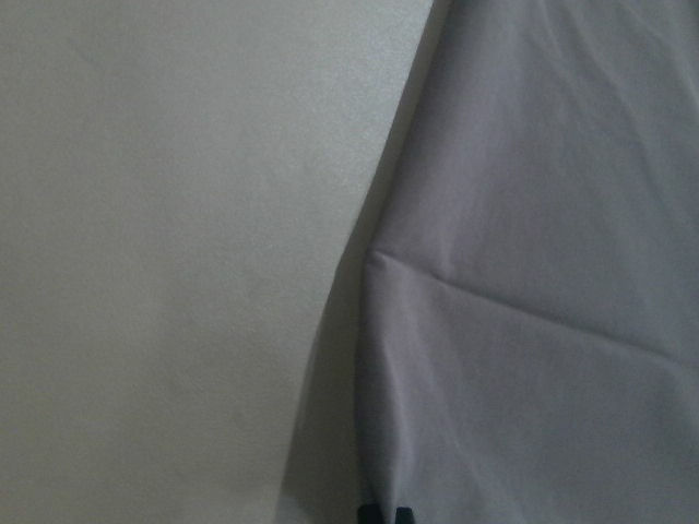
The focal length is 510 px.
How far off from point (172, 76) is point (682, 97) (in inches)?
10.57

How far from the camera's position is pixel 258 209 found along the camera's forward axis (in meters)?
0.159

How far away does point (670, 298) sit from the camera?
10.22 inches

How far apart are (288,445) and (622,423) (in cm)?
16.6

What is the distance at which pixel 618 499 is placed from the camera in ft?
0.759

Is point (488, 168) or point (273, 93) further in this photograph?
point (488, 168)

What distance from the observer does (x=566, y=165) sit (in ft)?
0.746

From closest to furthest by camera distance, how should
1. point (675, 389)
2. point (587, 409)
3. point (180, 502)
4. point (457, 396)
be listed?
point (180, 502) → point (457, 396) → point (587, 409) → point (675, 389)

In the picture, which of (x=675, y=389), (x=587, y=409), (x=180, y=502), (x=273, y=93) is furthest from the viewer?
(x=675, y=389)

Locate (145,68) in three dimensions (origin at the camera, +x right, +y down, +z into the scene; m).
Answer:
(-0.059, -0.057, 0.147)

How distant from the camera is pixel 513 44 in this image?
216mm

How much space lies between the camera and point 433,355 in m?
0.187

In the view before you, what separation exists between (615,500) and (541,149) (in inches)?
6.39

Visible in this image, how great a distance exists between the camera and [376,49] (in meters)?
0.185

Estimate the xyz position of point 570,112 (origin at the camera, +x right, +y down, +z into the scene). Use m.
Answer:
(0.101, -0.069, 0.231)

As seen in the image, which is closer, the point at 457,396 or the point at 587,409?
the point at 457,396

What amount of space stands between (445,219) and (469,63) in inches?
2.59

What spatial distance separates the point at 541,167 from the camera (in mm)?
220

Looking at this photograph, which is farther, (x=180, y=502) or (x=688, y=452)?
(x=688, y=452)

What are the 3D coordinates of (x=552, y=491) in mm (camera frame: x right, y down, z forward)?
(84, 95, 211)

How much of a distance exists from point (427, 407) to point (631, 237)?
0.142 meters

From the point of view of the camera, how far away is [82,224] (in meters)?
0.136
